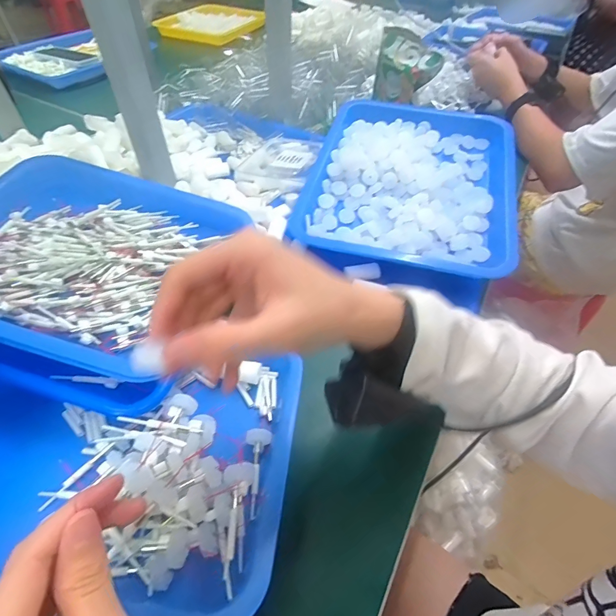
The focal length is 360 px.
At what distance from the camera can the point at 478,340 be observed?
239mm

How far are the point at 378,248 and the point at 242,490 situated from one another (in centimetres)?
29.2

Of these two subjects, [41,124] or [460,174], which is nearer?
[460,174]

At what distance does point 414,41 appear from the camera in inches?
23.27

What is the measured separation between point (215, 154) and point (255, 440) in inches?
19.69

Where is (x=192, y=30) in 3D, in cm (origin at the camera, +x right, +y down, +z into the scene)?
(-35.1, -84.5, 109.5)

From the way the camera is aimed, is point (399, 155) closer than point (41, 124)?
Yes

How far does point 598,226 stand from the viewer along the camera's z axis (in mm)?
775

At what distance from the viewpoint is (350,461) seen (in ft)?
0.999

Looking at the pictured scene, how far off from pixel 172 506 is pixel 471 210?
0.455m

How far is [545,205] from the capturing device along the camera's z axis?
0.860 meters

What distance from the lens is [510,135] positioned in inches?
20.58

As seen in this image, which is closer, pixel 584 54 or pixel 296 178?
pixel 296 178

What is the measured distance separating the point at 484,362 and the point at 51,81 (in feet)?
3.427

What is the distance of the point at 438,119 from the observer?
55.8 cm

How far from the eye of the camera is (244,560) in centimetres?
23.8

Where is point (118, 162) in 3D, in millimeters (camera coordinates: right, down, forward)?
(-261, -200, 495)

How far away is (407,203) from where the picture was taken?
0.468 m

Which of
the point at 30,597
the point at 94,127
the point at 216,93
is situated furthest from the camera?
the point at 216,93

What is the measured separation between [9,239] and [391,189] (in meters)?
0.435

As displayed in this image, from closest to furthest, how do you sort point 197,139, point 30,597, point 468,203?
point 30,597, point 468,203, point 197,139

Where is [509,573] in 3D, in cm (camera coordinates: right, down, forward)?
(46.7, 61.3, 83.2)

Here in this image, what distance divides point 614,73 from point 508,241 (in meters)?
0.692
